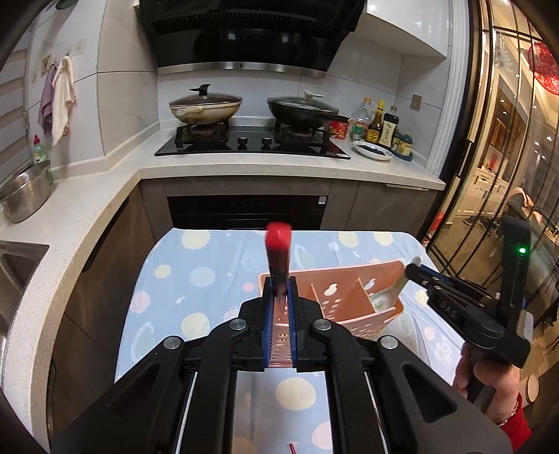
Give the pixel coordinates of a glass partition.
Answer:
(507, 157)

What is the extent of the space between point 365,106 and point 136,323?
4.525ft

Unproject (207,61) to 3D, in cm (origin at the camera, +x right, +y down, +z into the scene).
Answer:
(-36.0, -82.0, 79.3)

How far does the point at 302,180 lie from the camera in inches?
28.91

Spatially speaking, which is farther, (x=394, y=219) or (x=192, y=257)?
(x=394, y=219)

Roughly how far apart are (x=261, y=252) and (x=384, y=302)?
0.826 ft

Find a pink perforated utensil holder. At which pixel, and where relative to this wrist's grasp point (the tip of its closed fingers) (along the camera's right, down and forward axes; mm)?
[353, 297], offset (95, 56, 125)

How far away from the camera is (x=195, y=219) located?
0.767 m

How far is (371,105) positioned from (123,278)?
1.425m

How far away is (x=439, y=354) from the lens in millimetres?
265

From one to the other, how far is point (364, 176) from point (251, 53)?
0.800m

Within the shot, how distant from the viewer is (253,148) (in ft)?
2.503

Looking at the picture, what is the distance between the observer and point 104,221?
1.297 ft

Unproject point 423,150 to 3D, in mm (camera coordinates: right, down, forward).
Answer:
(793, -422, 946)

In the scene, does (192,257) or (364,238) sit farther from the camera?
(364,238)

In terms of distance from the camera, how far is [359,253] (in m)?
0.464

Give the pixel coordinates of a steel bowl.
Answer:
[24, 192]

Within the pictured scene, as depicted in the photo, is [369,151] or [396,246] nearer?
[396,246]

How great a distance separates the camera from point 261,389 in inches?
8.93

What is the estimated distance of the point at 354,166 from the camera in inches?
29.75

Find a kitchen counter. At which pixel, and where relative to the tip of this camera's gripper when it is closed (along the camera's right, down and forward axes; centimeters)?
(280, 168), offset (0.0, -22.5, 55.1)
